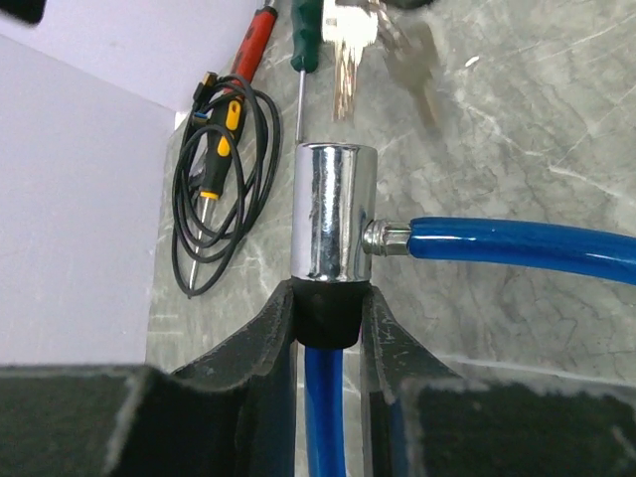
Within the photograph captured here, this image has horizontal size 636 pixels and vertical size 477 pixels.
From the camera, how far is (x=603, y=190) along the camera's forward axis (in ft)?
0.51

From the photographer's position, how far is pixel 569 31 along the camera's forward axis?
184 mm

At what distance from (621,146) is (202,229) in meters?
0.34

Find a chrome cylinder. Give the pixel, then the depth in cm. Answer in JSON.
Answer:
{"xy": [333, 211], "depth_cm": 12.0}

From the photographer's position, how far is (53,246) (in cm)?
47.6

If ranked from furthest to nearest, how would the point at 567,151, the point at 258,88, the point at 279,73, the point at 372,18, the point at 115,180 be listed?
the point at 115,180 > the point at 258,88 > the point at 279,73 > the point at 567,151 > the point at 372,18

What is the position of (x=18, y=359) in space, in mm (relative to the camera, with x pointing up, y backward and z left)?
(-111, -414, 274)

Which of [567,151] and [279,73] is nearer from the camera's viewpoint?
[567,151]

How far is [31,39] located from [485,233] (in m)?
0.63

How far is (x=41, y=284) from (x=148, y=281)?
0.10 meters

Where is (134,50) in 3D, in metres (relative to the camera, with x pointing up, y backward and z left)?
(0.241, -0.567, 0.233)

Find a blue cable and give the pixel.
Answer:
(579, 253)

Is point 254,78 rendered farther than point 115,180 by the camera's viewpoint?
No

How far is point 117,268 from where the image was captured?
0.51 metres

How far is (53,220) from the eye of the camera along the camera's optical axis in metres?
0.49

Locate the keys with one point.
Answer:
(346, 60)

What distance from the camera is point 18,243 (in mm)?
458

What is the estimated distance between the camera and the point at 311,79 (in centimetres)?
35.4

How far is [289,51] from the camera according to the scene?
40.1 centimetres

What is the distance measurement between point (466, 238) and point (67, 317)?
0.46 metres
